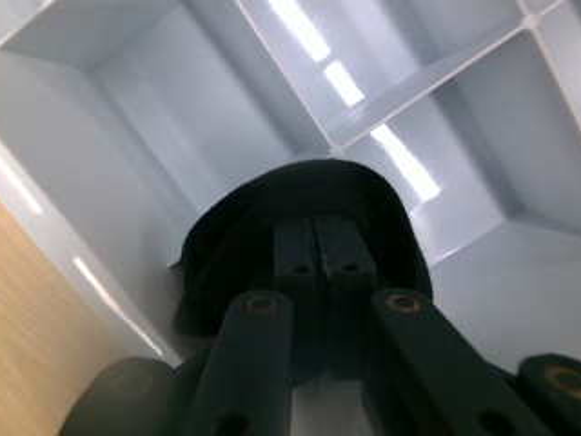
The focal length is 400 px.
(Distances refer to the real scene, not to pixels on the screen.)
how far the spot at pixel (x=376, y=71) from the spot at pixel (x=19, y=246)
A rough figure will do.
166 millimetres.
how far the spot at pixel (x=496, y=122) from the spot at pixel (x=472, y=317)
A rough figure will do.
70 millimetres.
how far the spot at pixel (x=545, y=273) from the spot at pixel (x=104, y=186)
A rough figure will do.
139 millimetres.
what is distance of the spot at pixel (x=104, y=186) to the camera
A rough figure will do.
106 millimetres.
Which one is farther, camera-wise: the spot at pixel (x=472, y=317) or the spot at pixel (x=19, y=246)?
The spot at pixel (x=19, y=246).
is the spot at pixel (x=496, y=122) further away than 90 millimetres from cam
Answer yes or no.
Yes.
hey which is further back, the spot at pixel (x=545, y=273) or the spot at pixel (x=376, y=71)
The spot at pixel (x=376, y=71).
